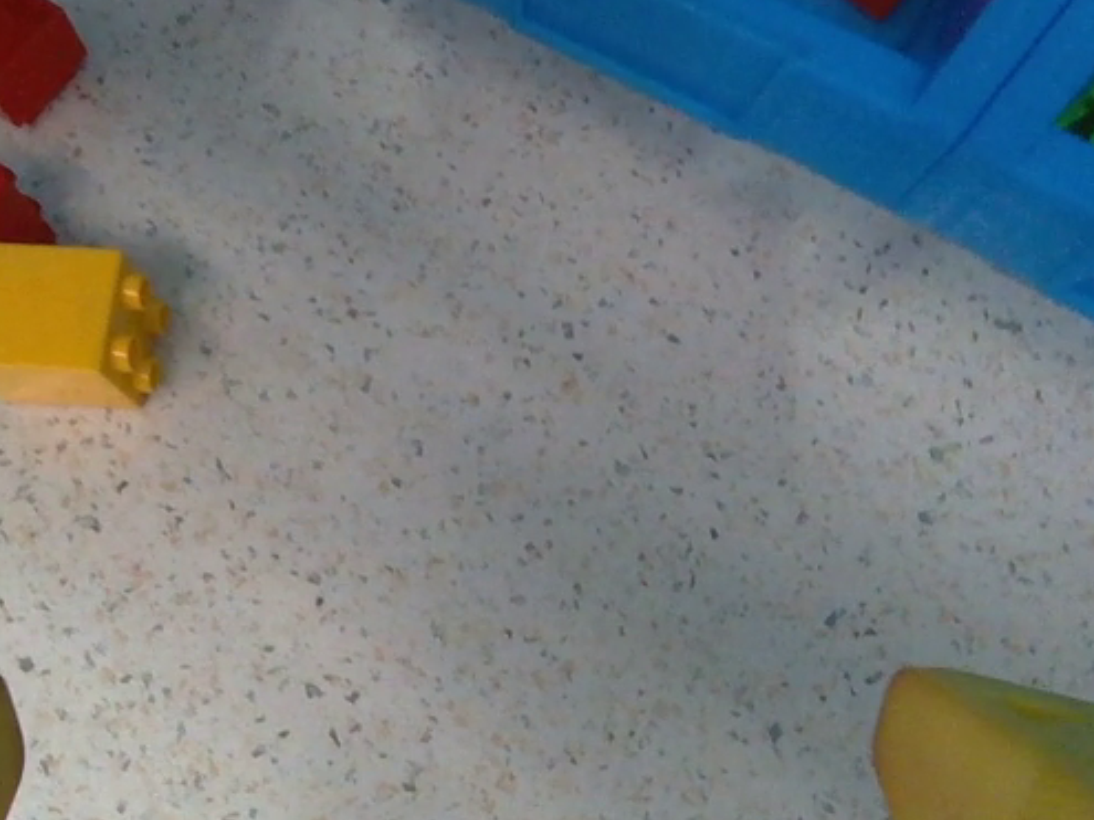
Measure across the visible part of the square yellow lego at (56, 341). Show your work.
Physical size ≈ 3.9 cm
Opposite edges: (53, 402), (62, 248)
Size in pixels = √((62 - 53)² + (402 - 248)²) = 154 px
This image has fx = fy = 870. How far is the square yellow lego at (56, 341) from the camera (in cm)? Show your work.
Depth = focal length · physical size / size in pixels = 870 · 3.9 / 154 = 22.0 cm
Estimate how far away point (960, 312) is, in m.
0.236
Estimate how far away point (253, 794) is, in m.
0.201
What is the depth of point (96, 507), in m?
0.222
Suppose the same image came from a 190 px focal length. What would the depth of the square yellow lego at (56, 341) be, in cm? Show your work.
Depth = focal length · physical size / size in pixels = 190 · 3.9 / 154 = 4.8 cm
